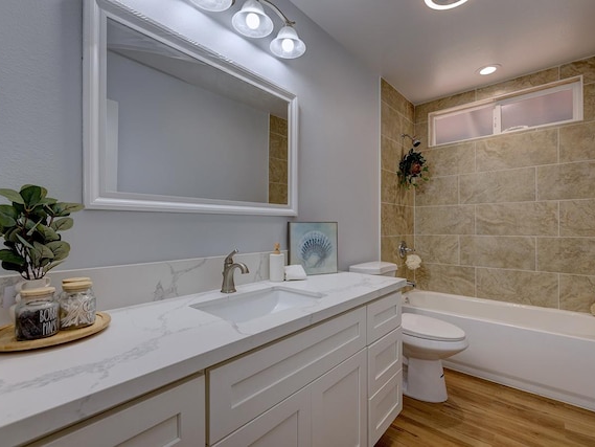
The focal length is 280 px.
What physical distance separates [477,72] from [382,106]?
0.85 meters

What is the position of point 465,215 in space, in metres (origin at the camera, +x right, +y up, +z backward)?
(1.69, 0.08, -2.82)

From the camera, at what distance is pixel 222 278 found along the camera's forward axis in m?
1.31

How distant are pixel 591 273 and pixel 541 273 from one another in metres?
0.31

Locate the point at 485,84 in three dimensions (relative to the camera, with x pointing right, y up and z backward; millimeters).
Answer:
(1793, 1323, -2665)

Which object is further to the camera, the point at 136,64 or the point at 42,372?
the point at 136,64

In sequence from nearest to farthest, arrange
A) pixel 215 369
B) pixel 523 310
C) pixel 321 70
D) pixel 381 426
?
pixel 215 369 → pixel 381 426 → pixel 321 70 → pixel 523 310

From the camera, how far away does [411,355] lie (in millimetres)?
1951

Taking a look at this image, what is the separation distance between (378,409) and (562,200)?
2334mm

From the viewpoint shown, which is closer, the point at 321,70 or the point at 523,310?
the point at 321,70

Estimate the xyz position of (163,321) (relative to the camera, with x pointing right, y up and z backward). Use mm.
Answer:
(-410, -302, -887)

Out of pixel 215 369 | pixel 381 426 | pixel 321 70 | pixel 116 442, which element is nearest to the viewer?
pixel 116 442

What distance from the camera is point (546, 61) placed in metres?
2.26

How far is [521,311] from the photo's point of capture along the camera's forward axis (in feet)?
7.96

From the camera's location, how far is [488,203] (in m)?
2.68

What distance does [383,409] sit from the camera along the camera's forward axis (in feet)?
4.71

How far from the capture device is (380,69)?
8.00 ft

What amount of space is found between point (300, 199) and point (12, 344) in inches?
53.0

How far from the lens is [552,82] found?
236 centimetres

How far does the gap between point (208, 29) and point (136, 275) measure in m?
1.11

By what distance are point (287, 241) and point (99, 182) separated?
37.7 inches

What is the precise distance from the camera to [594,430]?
1600 millimetres

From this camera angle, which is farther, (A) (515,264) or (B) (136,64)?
(A) (515,264)
